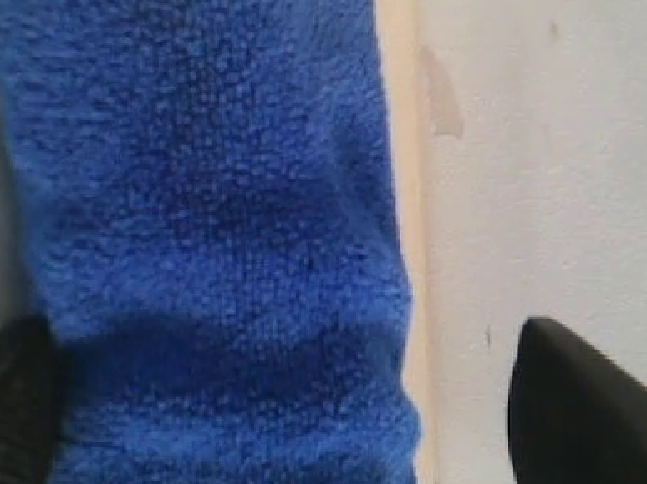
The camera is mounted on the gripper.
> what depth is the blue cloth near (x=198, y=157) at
About 107 millimetres.
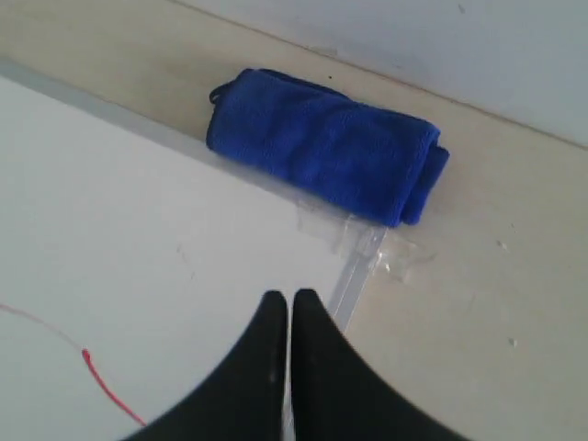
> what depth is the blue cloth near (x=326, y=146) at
About 285 millimetres.
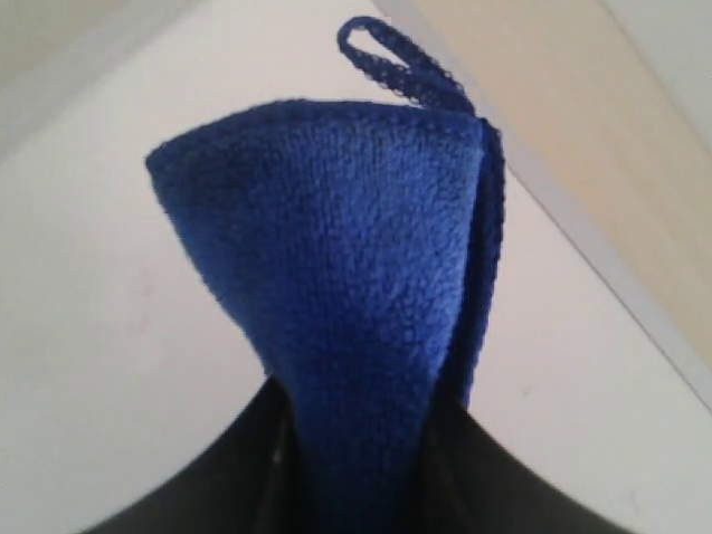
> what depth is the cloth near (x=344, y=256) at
About 83 millimetres.
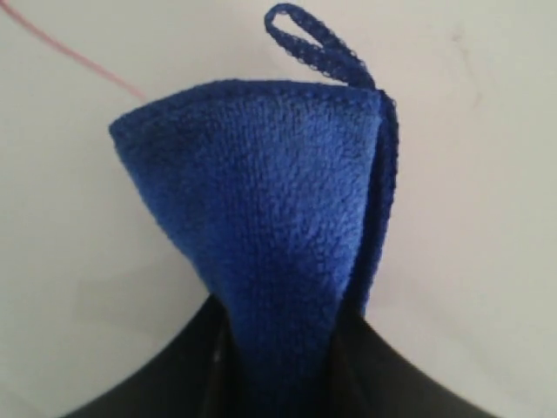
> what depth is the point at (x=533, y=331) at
About 152 millimetres.
